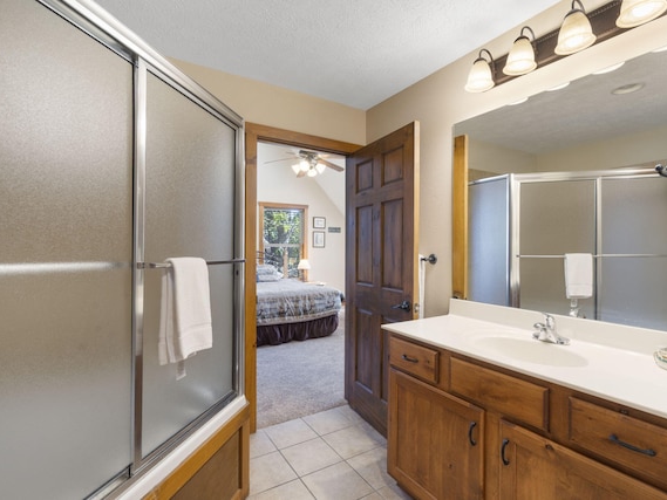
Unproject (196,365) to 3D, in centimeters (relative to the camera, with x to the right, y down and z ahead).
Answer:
(-62, 53, 145)

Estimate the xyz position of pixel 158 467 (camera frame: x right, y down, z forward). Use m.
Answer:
(-0.62, 0.78, 1.14)

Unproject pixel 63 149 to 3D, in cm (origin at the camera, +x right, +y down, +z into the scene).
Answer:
(-77, -29, 91)

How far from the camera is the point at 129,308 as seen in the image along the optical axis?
1111mm

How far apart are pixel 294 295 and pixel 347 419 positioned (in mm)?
2198

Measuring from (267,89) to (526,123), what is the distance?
5.59 ft

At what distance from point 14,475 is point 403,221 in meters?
1.92

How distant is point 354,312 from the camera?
2629 millimetres

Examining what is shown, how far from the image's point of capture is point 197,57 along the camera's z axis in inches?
79.3

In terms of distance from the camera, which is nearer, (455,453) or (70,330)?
(70,330)

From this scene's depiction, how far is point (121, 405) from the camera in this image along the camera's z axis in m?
1.08

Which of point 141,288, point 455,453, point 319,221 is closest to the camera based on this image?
point 141,288

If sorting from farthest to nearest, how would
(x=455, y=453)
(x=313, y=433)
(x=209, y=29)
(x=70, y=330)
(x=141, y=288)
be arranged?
1. (x=313, y=433)
2. (x=209, y=29)
3. (x=455, y=453)
4. (x=141, y=288)
5. (x=70, y=330)

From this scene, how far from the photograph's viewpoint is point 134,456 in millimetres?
1095

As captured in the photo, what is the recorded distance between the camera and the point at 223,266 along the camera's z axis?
5.57 ft

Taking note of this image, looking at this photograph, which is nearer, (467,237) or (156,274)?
(156,274)

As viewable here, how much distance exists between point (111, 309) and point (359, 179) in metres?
1.95

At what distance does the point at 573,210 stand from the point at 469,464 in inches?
48.4

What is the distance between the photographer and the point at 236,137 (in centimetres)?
180

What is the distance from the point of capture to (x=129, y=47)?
107 centimetres

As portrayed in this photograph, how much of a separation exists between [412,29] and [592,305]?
163cm

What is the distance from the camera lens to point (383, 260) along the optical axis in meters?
2.28
